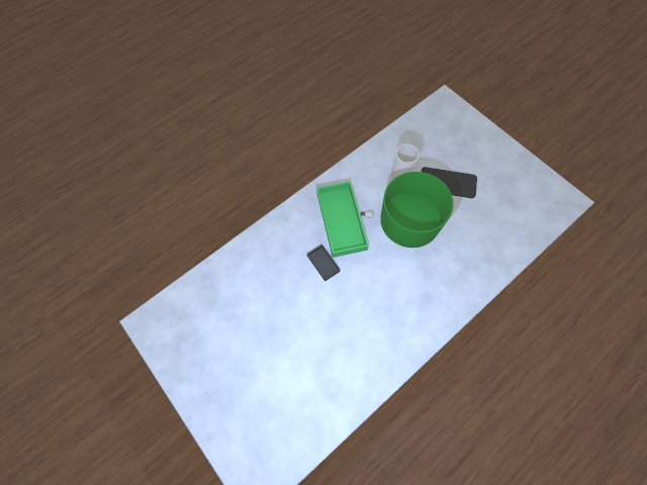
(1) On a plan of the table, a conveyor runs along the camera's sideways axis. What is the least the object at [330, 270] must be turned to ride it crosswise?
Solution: 31°
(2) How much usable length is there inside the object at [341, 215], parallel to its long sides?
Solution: 18cm
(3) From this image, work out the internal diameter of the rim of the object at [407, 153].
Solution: 5cm
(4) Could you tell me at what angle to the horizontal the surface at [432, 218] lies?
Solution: 0°
